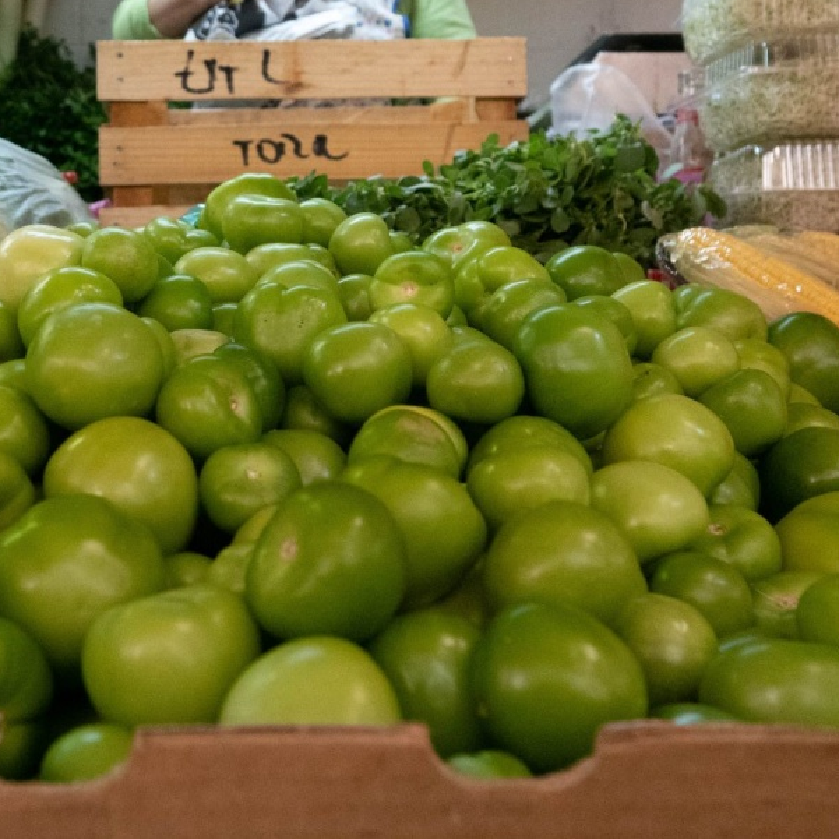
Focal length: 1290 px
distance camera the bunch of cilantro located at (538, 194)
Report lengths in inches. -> 46.3 inches
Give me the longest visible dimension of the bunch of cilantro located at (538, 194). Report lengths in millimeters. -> 397 millimeters
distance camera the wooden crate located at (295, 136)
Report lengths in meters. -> 1.500 meters
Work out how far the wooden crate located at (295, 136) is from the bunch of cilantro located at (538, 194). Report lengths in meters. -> 0.403 meters
